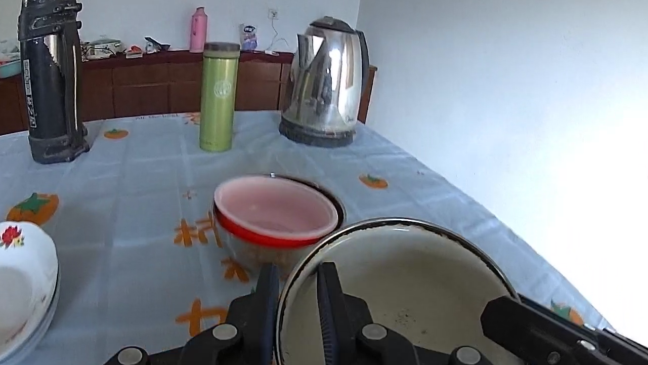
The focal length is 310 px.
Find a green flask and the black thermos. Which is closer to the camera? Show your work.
Green flask: at (217, 96), depth ~ 47.8 cm
Black thermos: at (50, 71), depth ~ 35.4 cm
Compare the depths: 35.4 < 47.8
Closer: black thermos
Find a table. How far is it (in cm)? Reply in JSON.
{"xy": [139, 192], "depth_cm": 38.7}
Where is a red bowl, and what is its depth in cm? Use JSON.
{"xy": [273, 212], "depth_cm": 32.2}
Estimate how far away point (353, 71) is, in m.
0.568
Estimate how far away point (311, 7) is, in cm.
233.3
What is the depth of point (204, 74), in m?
0.465
